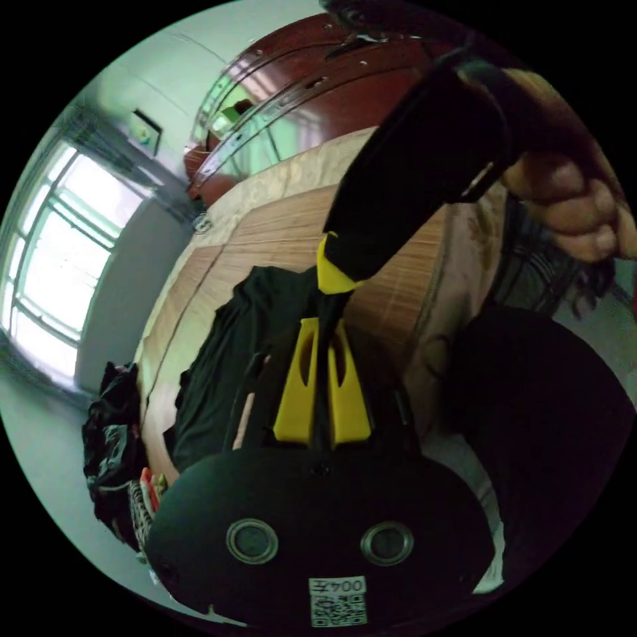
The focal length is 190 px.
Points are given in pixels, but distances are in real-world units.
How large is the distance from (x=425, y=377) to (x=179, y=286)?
1.112 meters

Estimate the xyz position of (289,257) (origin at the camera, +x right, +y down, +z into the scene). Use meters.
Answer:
(-0.066, -0.133, 0.359)

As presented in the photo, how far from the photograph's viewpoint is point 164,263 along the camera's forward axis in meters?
1.498

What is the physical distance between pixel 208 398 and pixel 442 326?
41.4cm

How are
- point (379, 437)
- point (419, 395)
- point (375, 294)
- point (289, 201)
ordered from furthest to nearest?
point (289, 201) → point (375, 294) → point (419, 395) → point (379, 437)

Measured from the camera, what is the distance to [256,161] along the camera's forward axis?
61.5 cm

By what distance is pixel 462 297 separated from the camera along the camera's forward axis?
200mm

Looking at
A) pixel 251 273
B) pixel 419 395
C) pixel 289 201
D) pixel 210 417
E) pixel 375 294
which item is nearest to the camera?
pixel 419 395

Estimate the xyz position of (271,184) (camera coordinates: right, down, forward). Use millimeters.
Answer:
(-191, -522, 576)

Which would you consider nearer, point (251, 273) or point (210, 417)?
point (210, 417)

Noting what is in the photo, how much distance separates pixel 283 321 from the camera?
0.922ft

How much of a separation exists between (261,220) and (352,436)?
64.4 centimetres

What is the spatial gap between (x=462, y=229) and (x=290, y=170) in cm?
57.4

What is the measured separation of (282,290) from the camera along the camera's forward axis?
309 millimetres

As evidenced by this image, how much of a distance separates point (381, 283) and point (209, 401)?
37.4 cm

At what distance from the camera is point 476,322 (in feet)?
0.545

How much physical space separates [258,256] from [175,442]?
0.526 m

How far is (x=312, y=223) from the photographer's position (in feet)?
1.201

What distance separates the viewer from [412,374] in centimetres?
17.7

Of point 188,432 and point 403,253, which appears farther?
point 188,432

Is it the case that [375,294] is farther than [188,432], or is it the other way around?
[188,432]

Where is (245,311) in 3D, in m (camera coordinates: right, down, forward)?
(-0.154, -0.024, 0.358)

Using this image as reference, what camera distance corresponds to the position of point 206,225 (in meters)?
1.038
